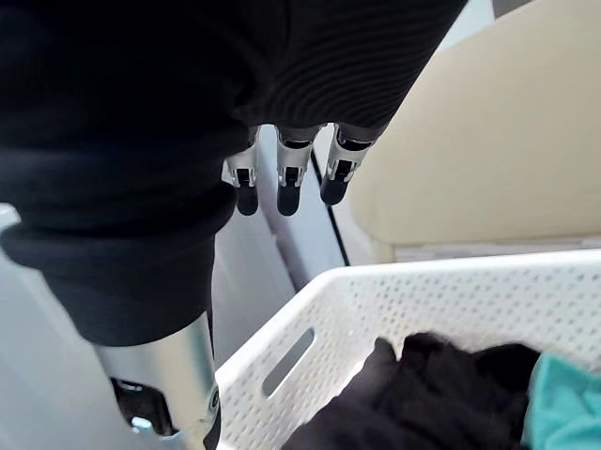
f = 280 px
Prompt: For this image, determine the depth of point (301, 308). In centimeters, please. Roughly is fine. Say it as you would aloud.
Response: Thirty-two centimetres

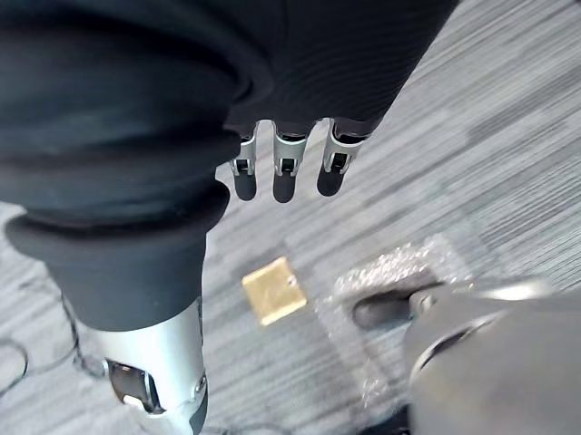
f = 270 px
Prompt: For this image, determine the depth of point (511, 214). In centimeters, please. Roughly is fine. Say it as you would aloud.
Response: Fifty-six centimetres

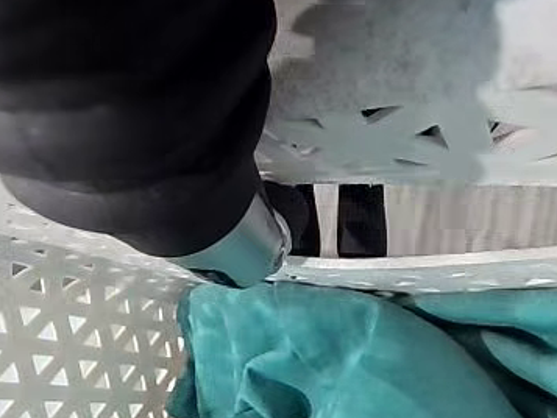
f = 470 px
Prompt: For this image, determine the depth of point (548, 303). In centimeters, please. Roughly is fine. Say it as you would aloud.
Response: Eleven centimetres

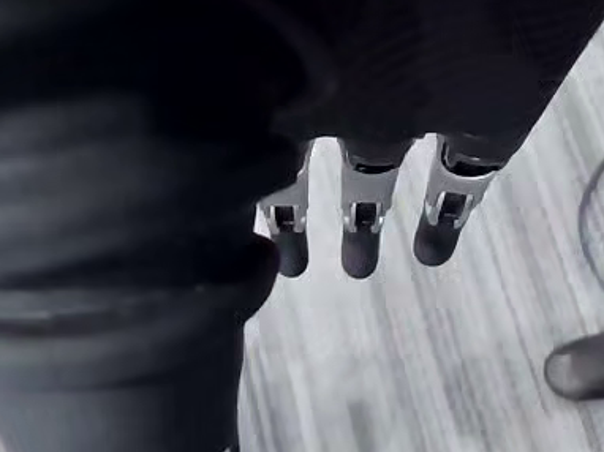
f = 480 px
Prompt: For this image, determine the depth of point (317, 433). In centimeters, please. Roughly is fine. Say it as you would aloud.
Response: Sixty-four centimetres

